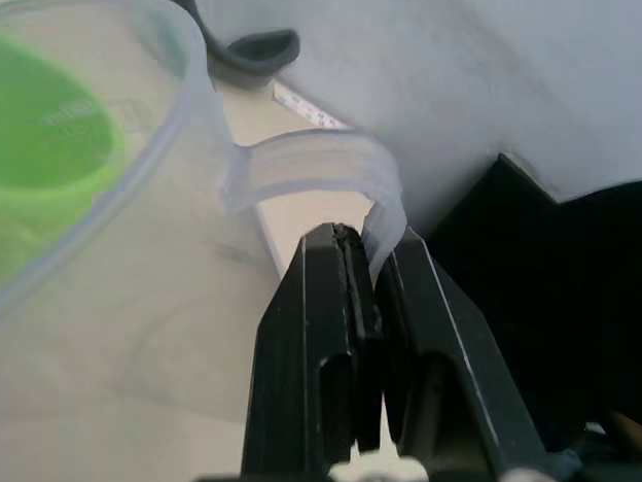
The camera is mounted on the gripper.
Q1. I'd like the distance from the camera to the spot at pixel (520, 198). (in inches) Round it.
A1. Roughly 31 inches.

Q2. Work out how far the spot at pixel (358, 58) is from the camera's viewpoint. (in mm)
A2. The spot at pixel (358, 58) sits about 639 millimetres away.

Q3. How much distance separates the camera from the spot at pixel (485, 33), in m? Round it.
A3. Its depth is about 0.64 metres.

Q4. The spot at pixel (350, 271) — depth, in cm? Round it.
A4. Its depth is about 7 centimetres.

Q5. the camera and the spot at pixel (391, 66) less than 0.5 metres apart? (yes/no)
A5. no

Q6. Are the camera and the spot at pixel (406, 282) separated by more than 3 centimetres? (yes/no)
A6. yes

